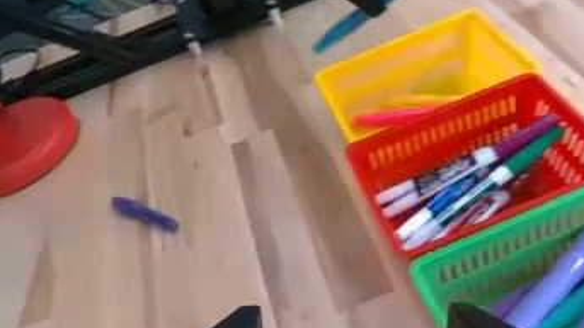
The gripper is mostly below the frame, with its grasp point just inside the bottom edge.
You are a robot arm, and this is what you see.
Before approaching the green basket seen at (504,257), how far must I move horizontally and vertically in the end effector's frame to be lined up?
109 mm right / 78 mm down
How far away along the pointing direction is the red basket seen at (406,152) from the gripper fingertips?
315 mm
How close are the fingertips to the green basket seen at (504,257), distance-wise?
252 mm
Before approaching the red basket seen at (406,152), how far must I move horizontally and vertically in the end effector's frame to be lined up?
63 mm right / 35 mm down
